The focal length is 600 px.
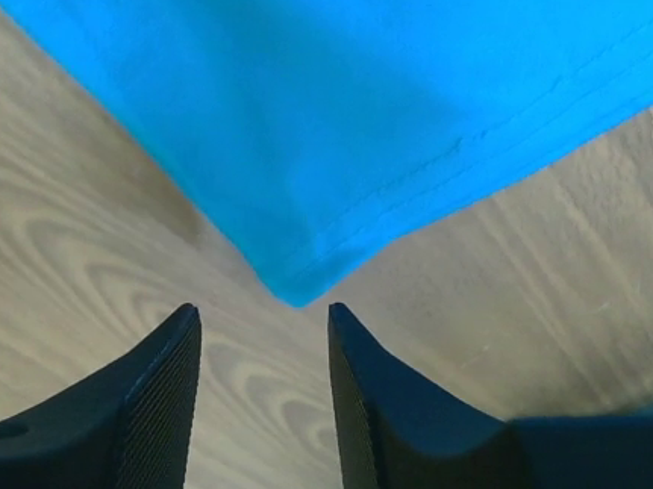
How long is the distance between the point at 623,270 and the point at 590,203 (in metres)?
0.033

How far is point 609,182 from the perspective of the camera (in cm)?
16.7

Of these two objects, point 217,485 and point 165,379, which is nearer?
point 165,379

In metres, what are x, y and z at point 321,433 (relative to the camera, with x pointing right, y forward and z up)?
(-0.002, 0.227, -0.071)

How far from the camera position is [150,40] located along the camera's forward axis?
122 millimetres

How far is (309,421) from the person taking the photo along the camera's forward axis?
0.221 meters

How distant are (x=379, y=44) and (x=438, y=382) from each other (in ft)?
0.423

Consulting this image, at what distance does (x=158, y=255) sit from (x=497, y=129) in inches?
3.67

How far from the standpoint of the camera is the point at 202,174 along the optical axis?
14.4 centimetres

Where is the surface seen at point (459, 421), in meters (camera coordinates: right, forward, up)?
(0.017, 0.078, -0.023)

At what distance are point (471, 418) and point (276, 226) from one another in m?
0.088

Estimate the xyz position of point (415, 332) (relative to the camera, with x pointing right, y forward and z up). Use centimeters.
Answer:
(2.9, 19.6, -2.8)

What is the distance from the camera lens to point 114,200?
147 millimetres

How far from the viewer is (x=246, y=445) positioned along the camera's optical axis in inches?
8.88

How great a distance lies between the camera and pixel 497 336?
0.669 feet

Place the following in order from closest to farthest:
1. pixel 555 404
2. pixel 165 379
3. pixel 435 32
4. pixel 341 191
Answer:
pixel 165 379
pixel 435 32
pixel 341 191
pixel 555 404

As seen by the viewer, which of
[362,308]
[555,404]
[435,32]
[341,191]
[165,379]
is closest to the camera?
[165,379]

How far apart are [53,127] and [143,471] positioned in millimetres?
83

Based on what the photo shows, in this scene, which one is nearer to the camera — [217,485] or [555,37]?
[555,37]

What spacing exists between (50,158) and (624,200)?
0.153 metres

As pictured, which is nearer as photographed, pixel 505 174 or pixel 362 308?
pixel 505 174

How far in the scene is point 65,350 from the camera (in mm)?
179

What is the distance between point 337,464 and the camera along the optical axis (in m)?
0.243
